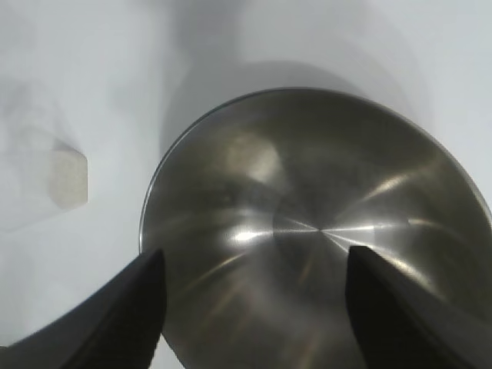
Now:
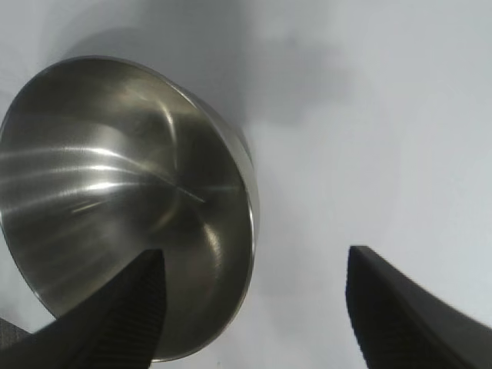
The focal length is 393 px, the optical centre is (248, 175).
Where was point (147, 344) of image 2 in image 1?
on the gripper
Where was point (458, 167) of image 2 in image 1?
out of view
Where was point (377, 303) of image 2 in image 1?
on the gripper
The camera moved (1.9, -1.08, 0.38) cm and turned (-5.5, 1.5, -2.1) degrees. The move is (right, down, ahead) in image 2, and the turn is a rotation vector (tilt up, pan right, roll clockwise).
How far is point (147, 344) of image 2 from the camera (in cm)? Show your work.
Same point in image 1: it moves with the camera, so can't triangulate
Estimated depth ≈ 10.3 cm
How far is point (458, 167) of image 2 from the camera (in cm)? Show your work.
Same point in image 1: out of view, so can't triangulate
Estimated depth ≈ 26.8 cm
